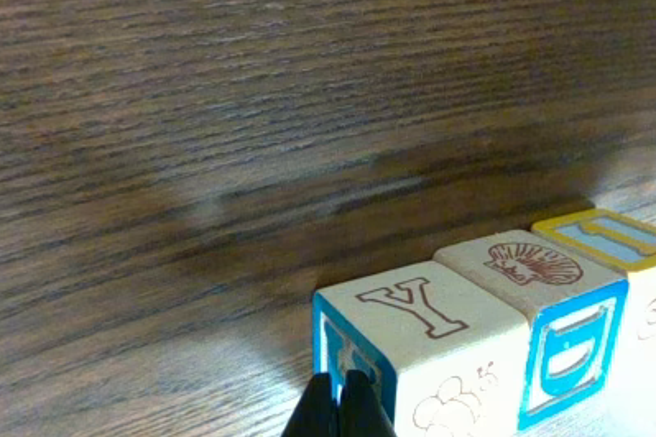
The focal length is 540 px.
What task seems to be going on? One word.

Grasping

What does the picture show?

A dark gripper tip is near a row of wooden toy blocks with letters and pictures on a dark wood-grain surface.

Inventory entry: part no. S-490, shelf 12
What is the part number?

The part number is S-490.

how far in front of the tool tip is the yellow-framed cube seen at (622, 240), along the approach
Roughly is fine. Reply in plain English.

I'd say 4 centimetres.

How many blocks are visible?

There are three blocks visible.

